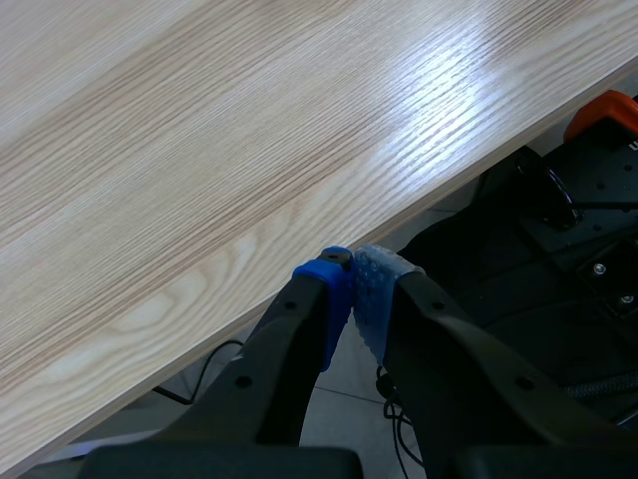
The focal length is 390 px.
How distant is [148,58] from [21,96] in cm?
10.6

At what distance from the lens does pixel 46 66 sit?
0.282 m

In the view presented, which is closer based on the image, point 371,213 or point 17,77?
point 371,213

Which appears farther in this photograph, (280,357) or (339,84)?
(339,84)

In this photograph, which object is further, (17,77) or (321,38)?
(17,77)

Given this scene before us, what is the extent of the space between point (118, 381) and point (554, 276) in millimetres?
352

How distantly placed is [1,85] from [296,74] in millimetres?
237

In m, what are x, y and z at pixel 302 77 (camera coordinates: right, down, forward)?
(-0.011, -0.095, 0.216)

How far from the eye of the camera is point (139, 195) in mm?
221

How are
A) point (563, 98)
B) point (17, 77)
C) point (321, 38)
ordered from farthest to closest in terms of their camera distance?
point (17, 77) → point (321, 38) → point (563, 98)

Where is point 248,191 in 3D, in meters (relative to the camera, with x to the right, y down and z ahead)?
(-0.038, -0.029, 0.202)

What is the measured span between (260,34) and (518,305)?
0.310 metres

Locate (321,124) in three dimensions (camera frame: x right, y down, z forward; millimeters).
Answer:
(-1, -64, 203)

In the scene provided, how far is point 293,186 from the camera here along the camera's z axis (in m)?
0.196

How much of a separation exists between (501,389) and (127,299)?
191 mm

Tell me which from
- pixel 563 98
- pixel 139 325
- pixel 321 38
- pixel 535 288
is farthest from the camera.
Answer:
pixel 535 288

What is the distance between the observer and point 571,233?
1.169 ft

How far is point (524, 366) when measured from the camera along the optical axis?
67 mm

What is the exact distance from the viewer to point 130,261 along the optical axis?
20.8 centimetres

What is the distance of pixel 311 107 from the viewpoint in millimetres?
208

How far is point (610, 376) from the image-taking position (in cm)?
30.9

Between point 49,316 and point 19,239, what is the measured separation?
0.200 ft

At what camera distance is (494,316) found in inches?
14.29
